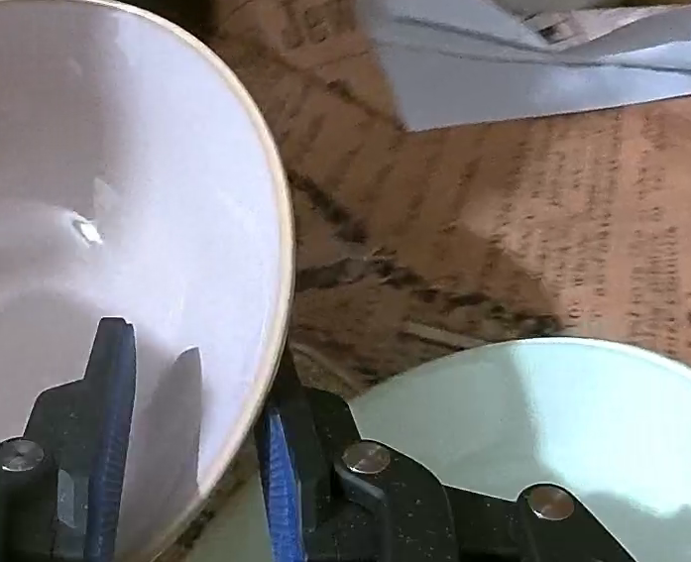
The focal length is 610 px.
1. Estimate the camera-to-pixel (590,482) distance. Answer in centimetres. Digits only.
16.5
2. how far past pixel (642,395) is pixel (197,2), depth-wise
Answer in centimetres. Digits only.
11.2
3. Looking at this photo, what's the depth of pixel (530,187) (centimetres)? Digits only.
24.7
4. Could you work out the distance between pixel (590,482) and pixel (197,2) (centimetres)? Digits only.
26.6
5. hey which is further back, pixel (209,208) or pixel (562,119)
pixel (562,119)
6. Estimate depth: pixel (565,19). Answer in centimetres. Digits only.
28.2
